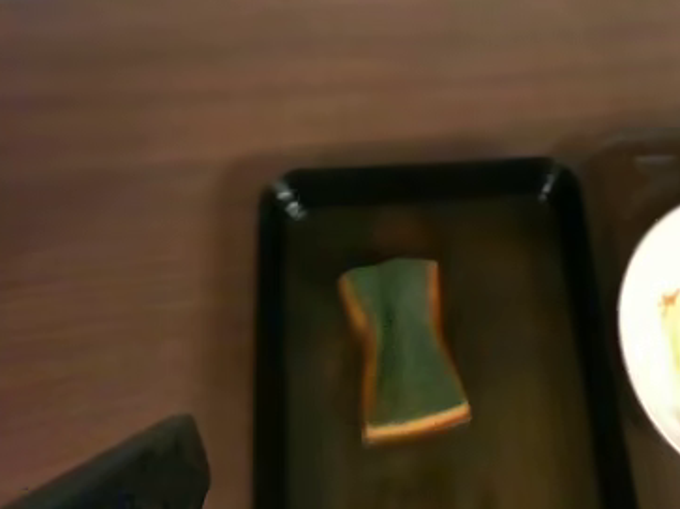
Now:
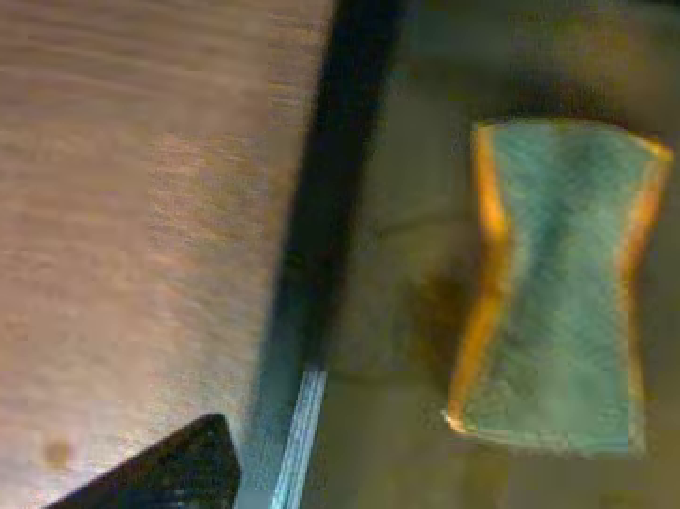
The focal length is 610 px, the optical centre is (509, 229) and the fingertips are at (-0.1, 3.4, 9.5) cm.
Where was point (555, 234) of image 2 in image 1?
[390, 314]
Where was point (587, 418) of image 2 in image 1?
[432, 400]
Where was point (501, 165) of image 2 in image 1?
[354, 291]
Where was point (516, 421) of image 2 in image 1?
[393, 414]
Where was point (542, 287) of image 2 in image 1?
[392, 343]
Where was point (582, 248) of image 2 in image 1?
[406, 317]
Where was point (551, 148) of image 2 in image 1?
[377, 275]
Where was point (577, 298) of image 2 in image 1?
[411, 343]
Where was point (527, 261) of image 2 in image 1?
[381, 332]
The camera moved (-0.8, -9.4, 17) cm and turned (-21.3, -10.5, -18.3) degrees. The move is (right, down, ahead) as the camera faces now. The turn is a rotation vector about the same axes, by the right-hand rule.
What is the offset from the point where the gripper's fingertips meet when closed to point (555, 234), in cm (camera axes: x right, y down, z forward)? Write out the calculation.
In image 1: (390, 314)
Lens distortion: small
With the camera's turn undone = (390, 314) rotated by (21.3, 10.5, 18.3) degrees = (517, 63)
Shift in y = 63 - 234 = -171 px
Pixels from centre = 63 - 229 = -166 px
Depth = (focal length * move down - pixels from centre * move ahead) / shift = (610 * (-9.4) - (-166) * 17) / (-171) = (-5734 - (-2822)) / (-171) = -2912 / (-171) = 17.0 cm
Right of the camera = (x - centre x) * depth / focal length = (555 - 509) * 17.0 / 610 = 1.3 cm
Down from the camera = (y - centre y) * depth / focal length = (234 - 229) * 17.0 / 610 = 0.1 cm
From the fingertips = (right, down, depth) - fingertips = (1.3, 0.1, 17.0) - (-0.1, 3.4, 9.5) = (1.4, -3.3, 7.5) cm
Between the fingers? no
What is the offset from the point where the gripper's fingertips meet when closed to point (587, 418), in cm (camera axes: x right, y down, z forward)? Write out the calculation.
In image 1: (432, 400)
Lens distortion: small
With the camera's turn undone = (432, 400) rotated by (21.3, 10.5, 18.3) degrees = (532, 158)
Shift in y = 158 - 418 = -260 px
Pixels from centre = 158 - 229 = -71 px
Depth = (focal length * move down - pixels from centre * move ahead) / shift = (610 * (-9.4) - (-71) * 17) / (-260) = (-5734 - (-1207)) / (-260) = -4527 / (-260) = 17.4 cm
Right of the camera = (x - centre x) * depth / focal length = (587 - 509) * 17.4 / 610 = 2.2 cm
Down from the camera = (y - centre y) * depth / focal length = (418 - 229) * 17.4 / 610 = 5.4 cm
From the fingertips = (right, down, depth) - fingertips = (2.2, 5.4, 17.4) - (-0.1, 3.4, 9.5) = (2.3, 2.0, 7.9) cm
Between the fingers? no
